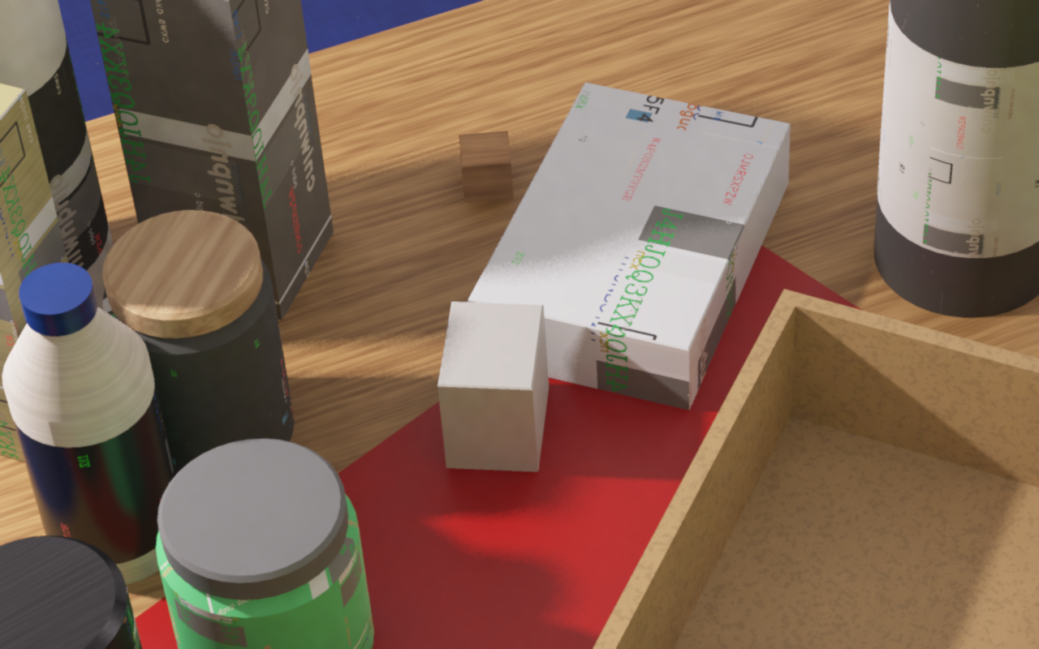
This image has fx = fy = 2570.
The distance between the camera and the box seen at column 640, row 238 comes out to 1.22 m.
The depth of the cube seen at column 486, row 166 is 1.29 m.
From the lens, the spot at pixel column 468, row 93 is about 1.36 m away.
Between the spot at pixel column 71, row 17 and the spot at pixel column 933, row 566, the more distant from the lens is the spot at pixel column 71, row 17.
